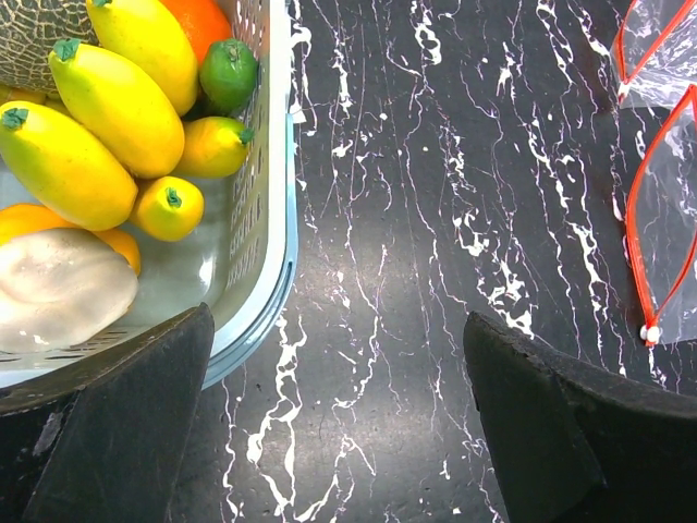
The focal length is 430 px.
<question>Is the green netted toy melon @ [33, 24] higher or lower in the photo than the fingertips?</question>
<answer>Higher.</answer>
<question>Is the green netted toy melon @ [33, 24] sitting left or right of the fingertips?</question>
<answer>Left.</answer>
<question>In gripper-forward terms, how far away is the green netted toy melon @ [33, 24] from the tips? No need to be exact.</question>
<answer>0.11 m.</answer>
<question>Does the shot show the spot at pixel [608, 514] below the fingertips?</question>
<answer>Yes.</answer>
